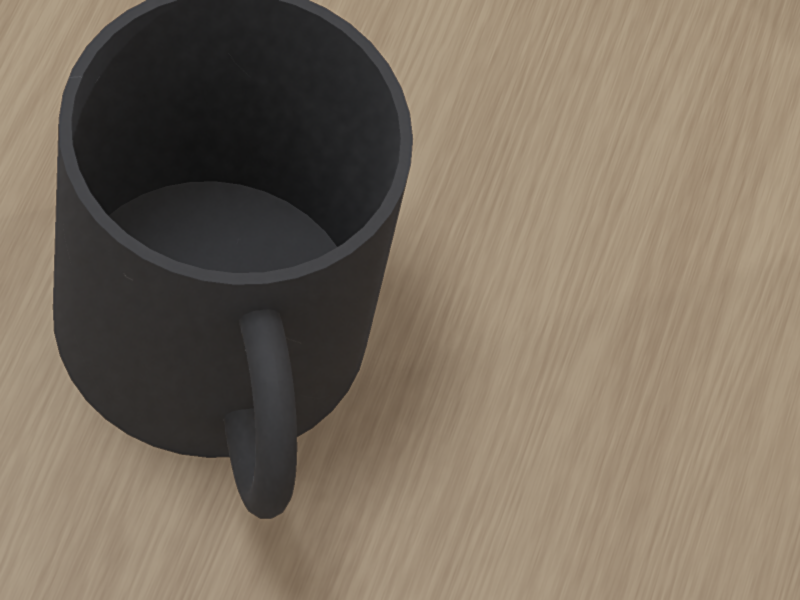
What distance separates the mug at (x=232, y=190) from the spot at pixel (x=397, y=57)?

6.8 cm

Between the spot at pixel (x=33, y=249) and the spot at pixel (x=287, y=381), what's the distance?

12.7 cm

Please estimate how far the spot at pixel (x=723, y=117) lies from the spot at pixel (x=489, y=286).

9.1 cm

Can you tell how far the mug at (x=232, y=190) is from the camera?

75.1 cm

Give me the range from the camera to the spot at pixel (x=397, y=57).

78.4 cm

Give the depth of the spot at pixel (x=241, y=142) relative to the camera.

73.4 cm

